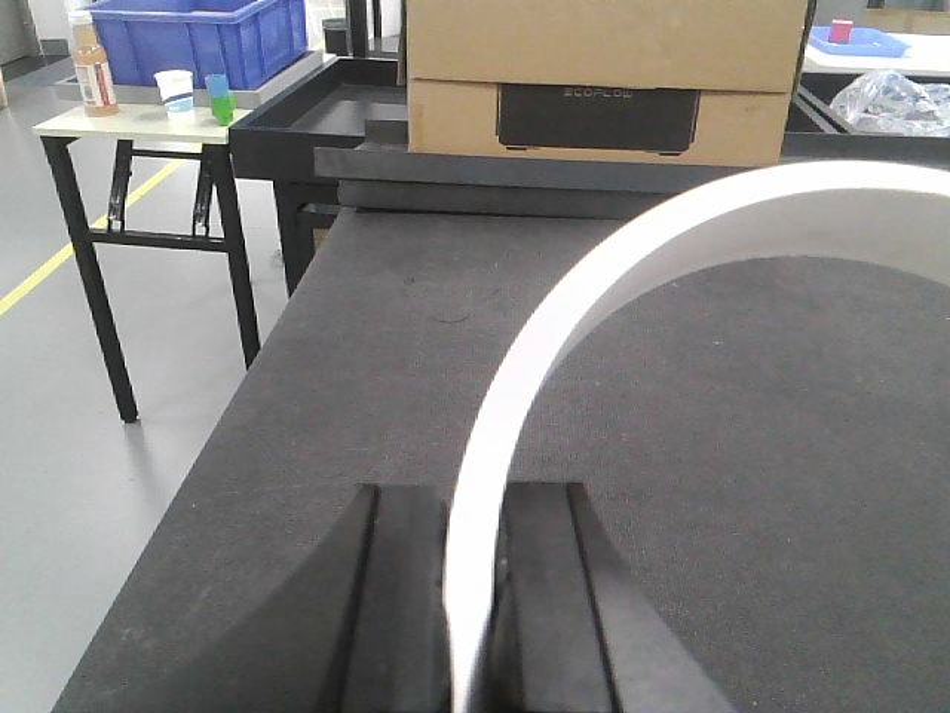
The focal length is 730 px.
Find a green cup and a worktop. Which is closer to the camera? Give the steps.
Green cup: at (221, 103), depth ≈ 156.7 cm
Worktop: at (370, 386), depth ≈ 65.9 cm
Comparison: 65.9 < 156.7
Closer to the camera: worktop
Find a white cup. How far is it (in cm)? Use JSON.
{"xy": [174, 91], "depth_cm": 161.9}
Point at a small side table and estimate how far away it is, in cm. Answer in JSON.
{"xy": [135, 127], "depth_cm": 155.4}
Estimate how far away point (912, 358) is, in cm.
71.0
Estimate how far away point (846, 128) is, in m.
1.38
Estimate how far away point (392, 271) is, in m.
0.87
